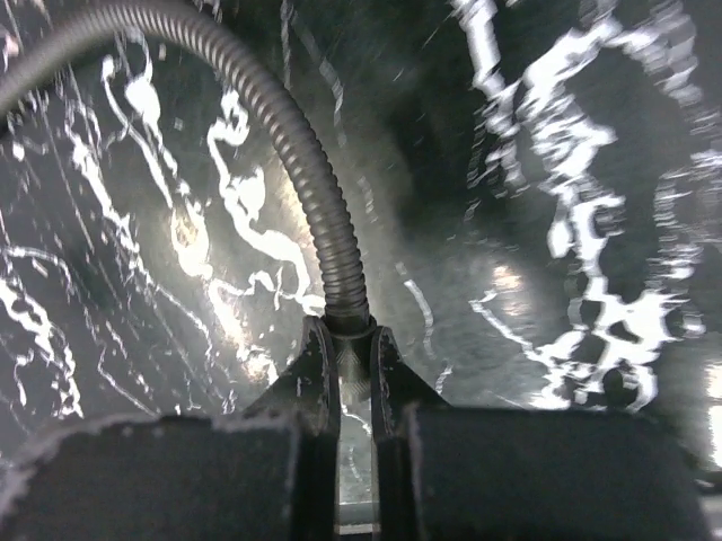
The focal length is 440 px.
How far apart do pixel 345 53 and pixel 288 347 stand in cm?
14.5

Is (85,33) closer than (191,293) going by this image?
Yes

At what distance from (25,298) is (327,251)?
0.225m

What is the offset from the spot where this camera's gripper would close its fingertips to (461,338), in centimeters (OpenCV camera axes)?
(4.9, 1.1, 6.5)

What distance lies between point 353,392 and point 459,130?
11.0cm

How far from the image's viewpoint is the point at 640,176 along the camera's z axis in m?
0.171

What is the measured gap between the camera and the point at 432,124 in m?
0.178

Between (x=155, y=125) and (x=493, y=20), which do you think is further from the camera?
(x=155, y=125)

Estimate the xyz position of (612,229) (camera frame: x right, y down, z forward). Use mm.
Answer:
(102, -19, 181)

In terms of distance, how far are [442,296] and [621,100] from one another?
0.346 feet

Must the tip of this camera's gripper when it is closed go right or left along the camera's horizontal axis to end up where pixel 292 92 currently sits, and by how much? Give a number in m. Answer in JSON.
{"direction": "left", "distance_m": 0.028}

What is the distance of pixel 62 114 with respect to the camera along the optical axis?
20.6 cm

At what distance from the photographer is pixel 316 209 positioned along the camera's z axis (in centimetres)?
13.5

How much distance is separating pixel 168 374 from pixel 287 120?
0.193m

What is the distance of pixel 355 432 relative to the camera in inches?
9.93

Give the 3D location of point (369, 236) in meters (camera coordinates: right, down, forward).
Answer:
(0.002, -0.018, 0.202)

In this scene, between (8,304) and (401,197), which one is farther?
(8,304)

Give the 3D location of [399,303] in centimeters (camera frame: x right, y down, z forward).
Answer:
(1.7, 1.4, 21.3)

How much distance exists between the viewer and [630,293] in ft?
0.624

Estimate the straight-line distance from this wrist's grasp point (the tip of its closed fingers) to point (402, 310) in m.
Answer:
0.068

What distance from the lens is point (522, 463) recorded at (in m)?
0.032

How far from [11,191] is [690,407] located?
0.357 meters

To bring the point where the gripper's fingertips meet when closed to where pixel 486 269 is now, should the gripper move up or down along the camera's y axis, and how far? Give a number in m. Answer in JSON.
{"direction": "up", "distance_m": 0.022}

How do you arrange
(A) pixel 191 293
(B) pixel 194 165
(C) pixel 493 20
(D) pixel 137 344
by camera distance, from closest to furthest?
(C) pixel 493 20, (B) pixel 194 165, (A) pixel 191 293, (D) pixel 137 344

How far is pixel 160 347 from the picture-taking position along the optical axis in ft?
0.833

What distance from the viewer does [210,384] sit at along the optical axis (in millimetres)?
258

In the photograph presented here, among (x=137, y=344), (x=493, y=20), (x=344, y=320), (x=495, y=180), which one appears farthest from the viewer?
(x=137, y=344)
